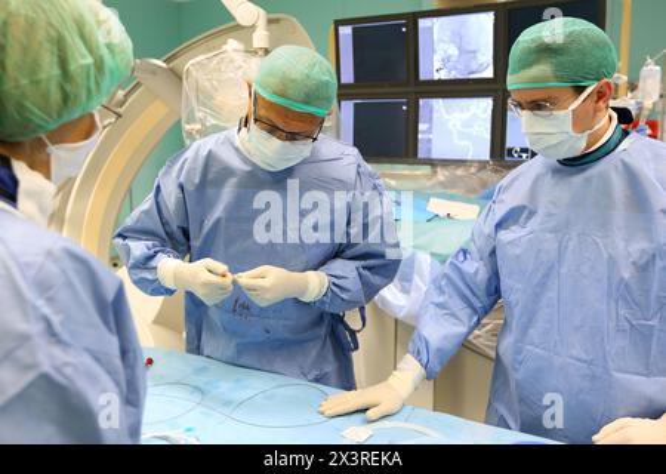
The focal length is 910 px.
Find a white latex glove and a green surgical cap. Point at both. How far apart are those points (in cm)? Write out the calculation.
White latex glove: pixel (379, 393), depth ≈ 196.0 cm
Green surgical cap: pixel (561, 55), depth ≈ 190.1 cm
Difference in the image plane ≈ 81.1 cm
Depth difference = 196.0 − 190.1 = 5.9 cm
Total distance = √(difference in the image plane² + depth difference²) = √(81.1² + 5.9²) = 81.3 cm
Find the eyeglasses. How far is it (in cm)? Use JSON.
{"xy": [546, 105], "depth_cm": 195.5}
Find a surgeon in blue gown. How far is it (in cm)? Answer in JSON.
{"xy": [268, 233], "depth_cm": 215.9}
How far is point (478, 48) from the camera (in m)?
3.111
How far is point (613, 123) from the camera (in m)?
1.963
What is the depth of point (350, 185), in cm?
219.2
